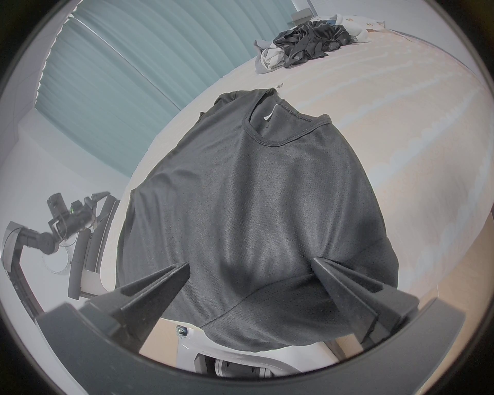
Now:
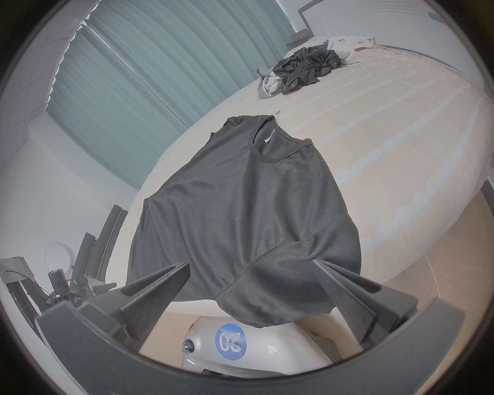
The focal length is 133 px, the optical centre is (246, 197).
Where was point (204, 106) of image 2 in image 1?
[197, 87]
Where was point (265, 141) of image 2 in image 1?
[265, 119]
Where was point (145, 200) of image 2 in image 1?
[132, 191]
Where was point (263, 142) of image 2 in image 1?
[262, 120]
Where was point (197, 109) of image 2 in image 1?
[190, 91]
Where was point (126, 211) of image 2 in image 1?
[118, 201]
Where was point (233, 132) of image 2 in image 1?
[225, 110]
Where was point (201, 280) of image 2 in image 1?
[184, 303]
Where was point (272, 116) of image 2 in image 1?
[273, 90]
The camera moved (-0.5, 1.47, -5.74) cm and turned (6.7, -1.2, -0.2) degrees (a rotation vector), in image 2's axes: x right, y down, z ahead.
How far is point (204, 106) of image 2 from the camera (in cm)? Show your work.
Same point in image 1: (197, 87)
Lens distortion: too large to triangulate
Estimated depth: about 136.9 cm
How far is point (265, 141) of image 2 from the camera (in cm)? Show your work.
Same point in image 1: (265, 119)
Lens distortion: too large to triangulate
Estimated depth: about 26.5 cm
